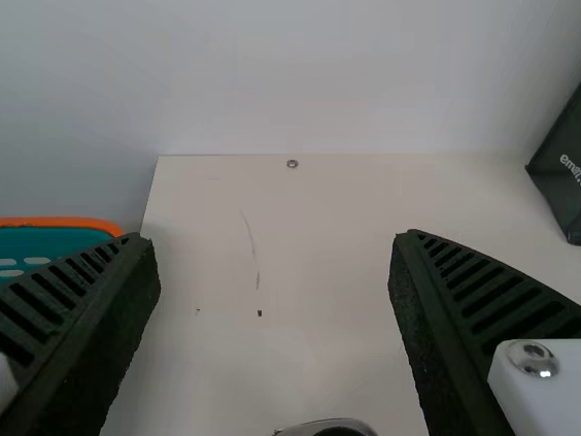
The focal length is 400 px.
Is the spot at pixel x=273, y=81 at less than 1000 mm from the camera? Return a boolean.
True

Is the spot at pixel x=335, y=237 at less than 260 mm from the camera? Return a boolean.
False

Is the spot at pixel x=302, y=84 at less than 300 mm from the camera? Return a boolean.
False

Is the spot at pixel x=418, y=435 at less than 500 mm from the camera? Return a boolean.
True

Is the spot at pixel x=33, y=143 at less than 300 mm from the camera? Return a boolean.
False

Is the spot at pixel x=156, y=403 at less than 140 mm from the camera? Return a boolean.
False

